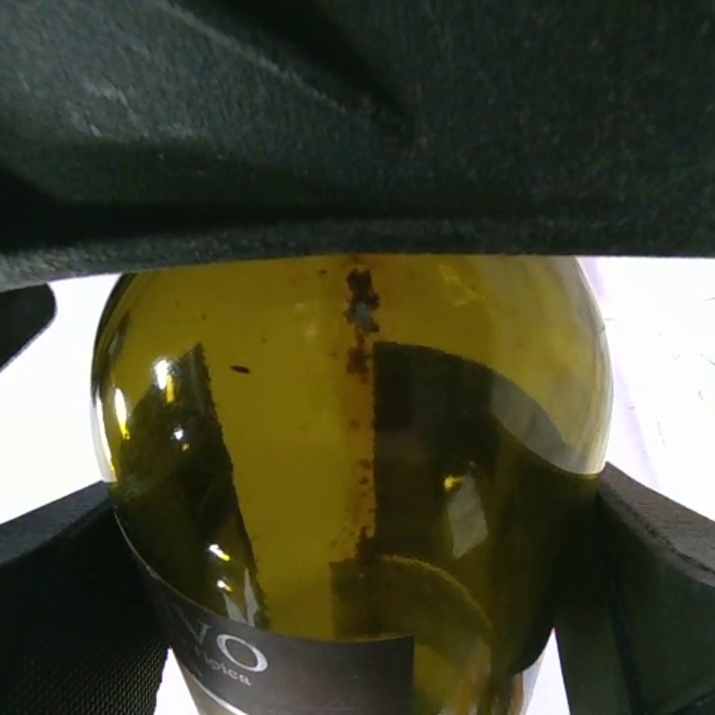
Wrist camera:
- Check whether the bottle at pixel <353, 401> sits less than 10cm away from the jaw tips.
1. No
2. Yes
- 2
